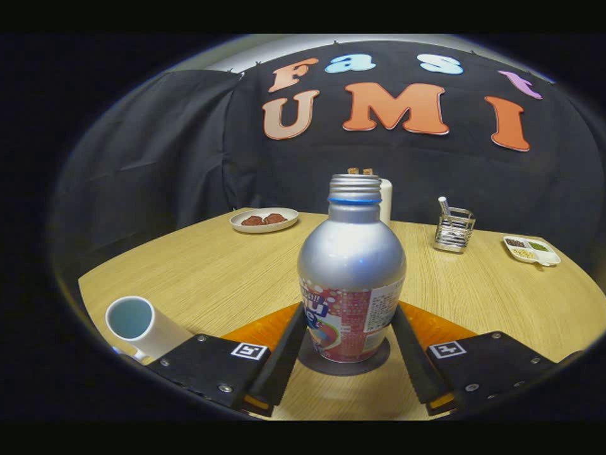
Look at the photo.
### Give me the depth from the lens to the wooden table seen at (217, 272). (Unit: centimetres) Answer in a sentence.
The wooden table seen at (217, 272) lies at roughly 36.0 cm from the camera.

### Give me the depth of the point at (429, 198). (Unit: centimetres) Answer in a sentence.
The point at (429, 198) lies at roughly 57.9 cm from the camera.

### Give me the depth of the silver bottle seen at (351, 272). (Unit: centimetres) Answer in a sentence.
The silver bottle seen at (351, 272) lies at roughly 9.7 cm from the camera.

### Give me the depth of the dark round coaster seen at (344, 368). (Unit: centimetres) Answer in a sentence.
The dark round coaster seen at (344, 368) lies at roughly 14.1 cm from the camera.

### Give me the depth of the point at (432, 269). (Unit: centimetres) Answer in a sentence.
The point at (432, 269) lies at roughly 29.9 cm from the camera.

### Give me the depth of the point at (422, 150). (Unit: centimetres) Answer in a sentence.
The point at (422, 150) lies at roughly 53.5 cm from the camera.

